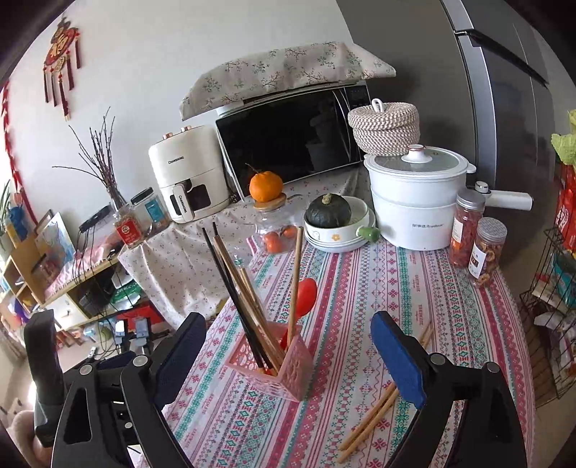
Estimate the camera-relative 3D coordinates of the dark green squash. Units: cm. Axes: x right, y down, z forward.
[8.4, -9.2, 46.4]
